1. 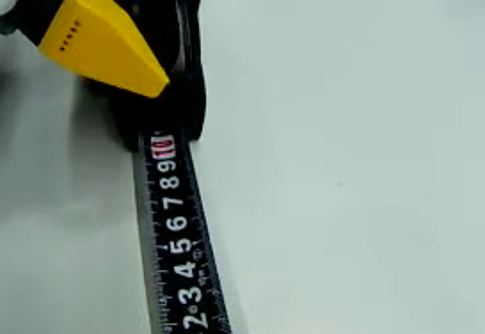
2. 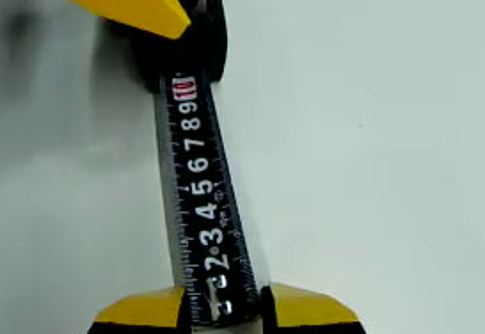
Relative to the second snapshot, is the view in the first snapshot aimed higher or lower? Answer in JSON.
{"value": "higher"}
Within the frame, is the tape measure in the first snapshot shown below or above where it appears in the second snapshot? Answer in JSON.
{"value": "below"}
